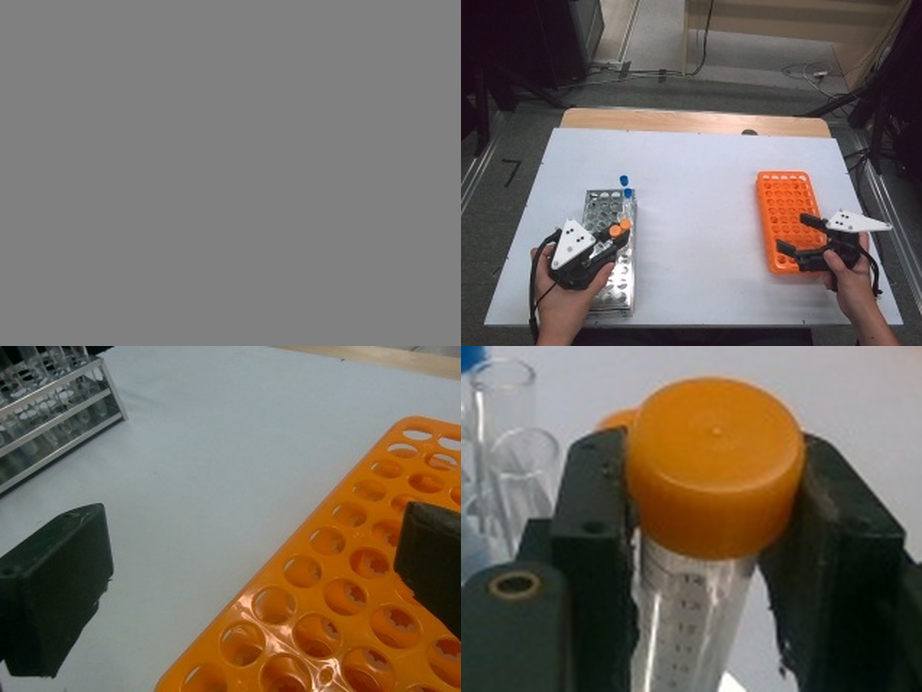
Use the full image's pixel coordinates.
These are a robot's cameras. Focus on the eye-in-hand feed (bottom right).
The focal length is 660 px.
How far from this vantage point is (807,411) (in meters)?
0.33

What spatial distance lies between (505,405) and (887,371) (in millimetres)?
269

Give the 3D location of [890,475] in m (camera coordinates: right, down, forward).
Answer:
(0.089, -0.021, 0.307)

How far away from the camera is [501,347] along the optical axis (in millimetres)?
344

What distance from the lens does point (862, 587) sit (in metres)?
0.08

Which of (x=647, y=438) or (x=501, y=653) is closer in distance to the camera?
(x=501, y=653)

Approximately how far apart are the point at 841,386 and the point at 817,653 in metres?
0.28

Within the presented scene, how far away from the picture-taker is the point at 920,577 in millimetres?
78

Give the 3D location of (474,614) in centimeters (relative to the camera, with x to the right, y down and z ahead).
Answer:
(-2.3, 1.0, 6.8)

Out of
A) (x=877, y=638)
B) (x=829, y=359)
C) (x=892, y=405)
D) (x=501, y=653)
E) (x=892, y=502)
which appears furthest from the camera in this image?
(x=829, y=359)

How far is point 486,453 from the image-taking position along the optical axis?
0.506ft

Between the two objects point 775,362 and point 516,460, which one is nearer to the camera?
point 516,460

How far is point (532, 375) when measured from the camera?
0.474 feet

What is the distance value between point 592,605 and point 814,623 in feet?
0.09

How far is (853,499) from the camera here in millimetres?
87

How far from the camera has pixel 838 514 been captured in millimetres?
83
